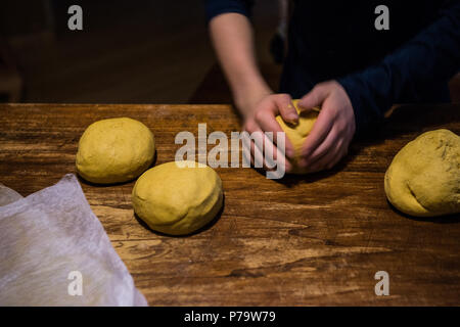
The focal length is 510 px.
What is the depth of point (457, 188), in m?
0.709
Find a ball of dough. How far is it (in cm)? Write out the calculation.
Pixel: (178, 197)
Edges: (133, 203), (221, 190)
Size in the image = √((221 - 133)² + (203 - 190)²) = 89 px
Actual size ≈ 12.5 cm
Depth = focal length × actual size / size in the image = 510 × 12.5 / 89 = 71.6 cm
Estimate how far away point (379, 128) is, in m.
0.887
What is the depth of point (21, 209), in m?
0.739
